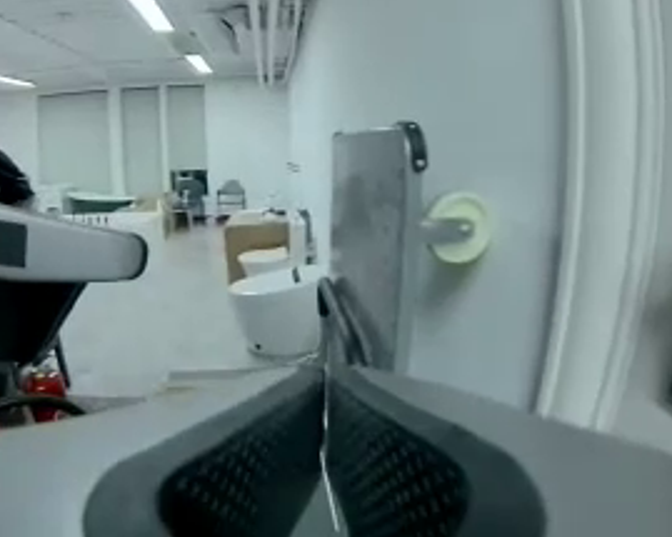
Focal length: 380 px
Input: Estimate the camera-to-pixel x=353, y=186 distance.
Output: around 0.86 metres
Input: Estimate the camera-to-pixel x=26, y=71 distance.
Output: around 3.23 metres
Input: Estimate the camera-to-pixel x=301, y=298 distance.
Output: around 2.36 metres
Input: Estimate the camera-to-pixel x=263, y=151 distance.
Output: around 4.43 metres
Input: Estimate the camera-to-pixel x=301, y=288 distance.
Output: around 2.34 metres
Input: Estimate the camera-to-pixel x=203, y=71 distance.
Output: around 3.81 metres
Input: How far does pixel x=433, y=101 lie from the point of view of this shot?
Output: around 0.81 metres
